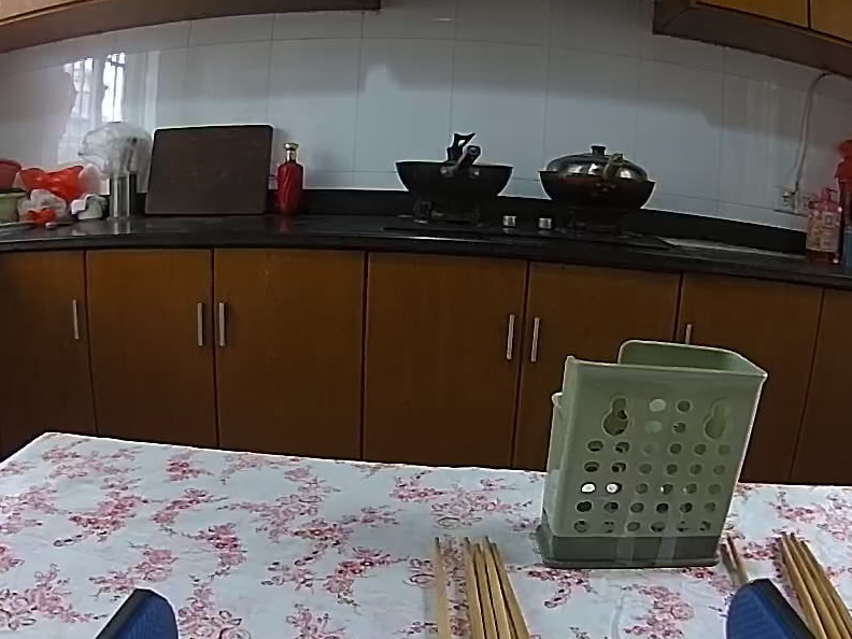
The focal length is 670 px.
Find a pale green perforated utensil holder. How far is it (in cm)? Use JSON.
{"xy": [649, 432], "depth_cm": 39.8}
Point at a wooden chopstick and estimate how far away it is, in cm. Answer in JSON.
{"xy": [445, 636], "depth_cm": 34.6}
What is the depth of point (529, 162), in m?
1.968
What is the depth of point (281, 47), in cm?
186.4
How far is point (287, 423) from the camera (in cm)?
162.5
